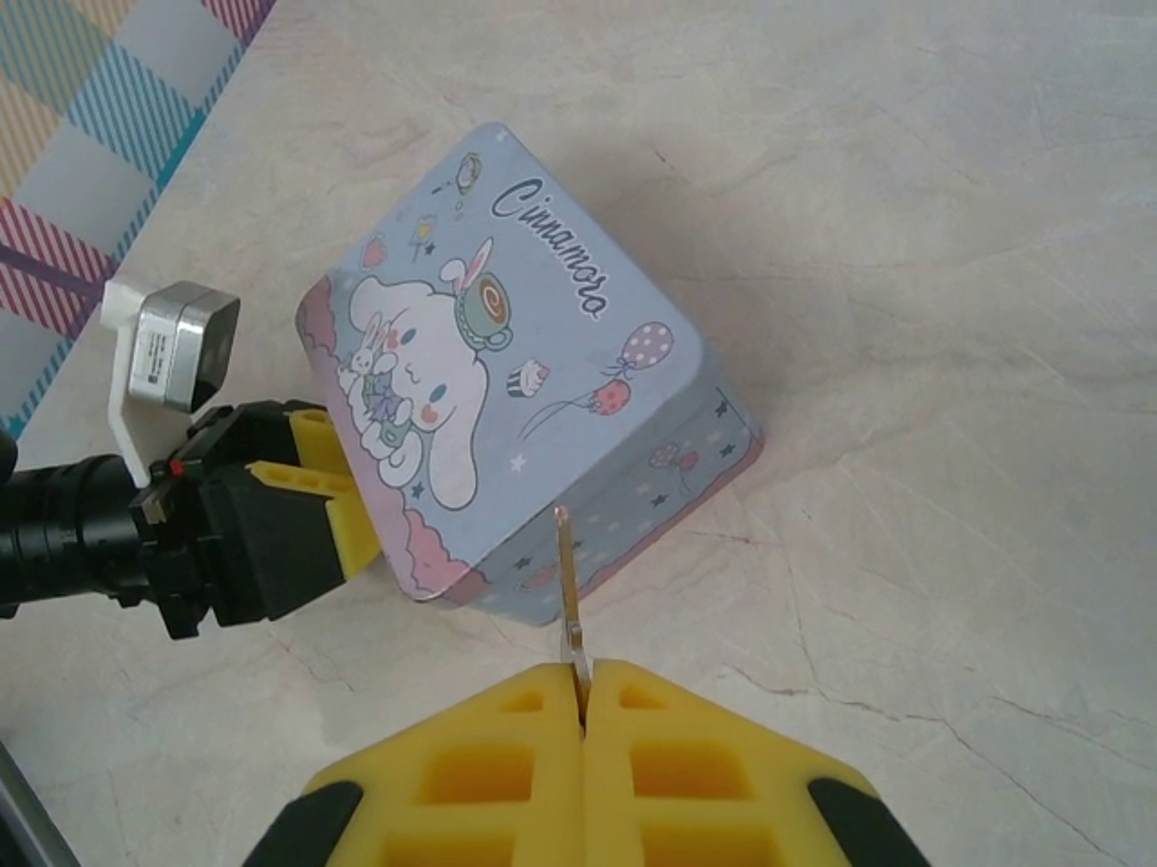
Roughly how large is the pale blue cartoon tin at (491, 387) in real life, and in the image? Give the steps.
Real span ≈ 17.4 cm
Edges: (368, 236), (630, 558)
Apparent span = √((630 - 368)² + (558 - 236)²) = 415 px
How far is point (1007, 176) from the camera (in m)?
0.263
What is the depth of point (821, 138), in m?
0.310
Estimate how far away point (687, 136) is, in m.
0.350
